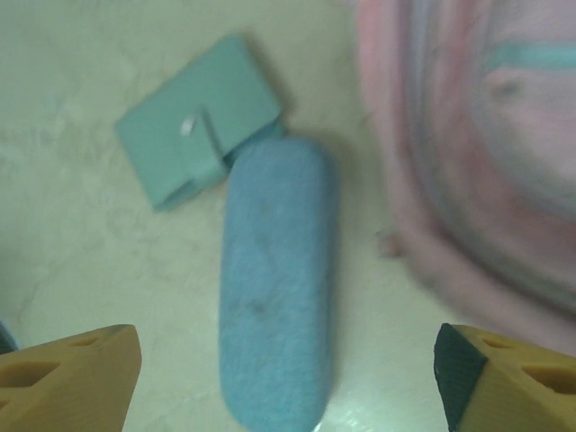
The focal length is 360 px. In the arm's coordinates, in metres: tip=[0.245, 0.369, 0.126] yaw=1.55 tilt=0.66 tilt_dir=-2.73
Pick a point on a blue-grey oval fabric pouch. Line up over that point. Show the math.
Blue-grey oval fabric pouch: pixel (279, 288)
Going straight down, the gripper lands at: (351, 297)
Offset right in the image ~ -0.030 m
Offset up in the image ~ 0.007 m
Image right, in the arm's axes = (cos(yaw), sin(yaw)) = (cos(1.55), sin(1.55)) = (0.021, 1.000)
Image up, in the arm's axes = (-sin(yaw), cos(yaw)) = (-1.000, 0.021)
Move = offset right * image right + offset up * image up = -0.030 * (0.021, 1.000) + 0.007 * (-1.000, 0.021) = (-0.008, -0.030) m
New position = tip + move = (0.245, 0.369) + (-0.008, -0.030) = (0.237, 0.339) m
Length of the move = sqrt((-0.008)**2 + (-0.030)**2) = 0.031 m
Already lined up (within 0.02 m)? 0.031 >= 0.02, so no
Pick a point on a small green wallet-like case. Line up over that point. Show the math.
Small green wallet-like case: pixel (198, 131)
Going straight down, the gripper lands at: (351, 297)
Offset right in the image ~ -0.088 m
Offset up in the image ~ 0.098 m
Image right, in the arm's axes = (cos(yaw), sin(yaw)) = (cos(1.55), sin(1.55)) = (0.021, 1.000)
Image up, in the arm's axes = (-sin(yaw), cos(yaw)) = (-1.000, 0.021)
Move = offset right * image right + offset up * image up = -0.088 * (0.021, 1.000) + 0.098 * (-1.000, 0.021) = (-0.100, -0.086) m
New position = tip + move = (0.245, 0.369) + (-0.100, -0.086) = (0.145, 0.283) m
Length of the move = sqrt((-0.100)**2 + (-0.086)**2) = 0.132 m
Already lined up (within 0.02 m)? 0.132 >= 0.02, so no
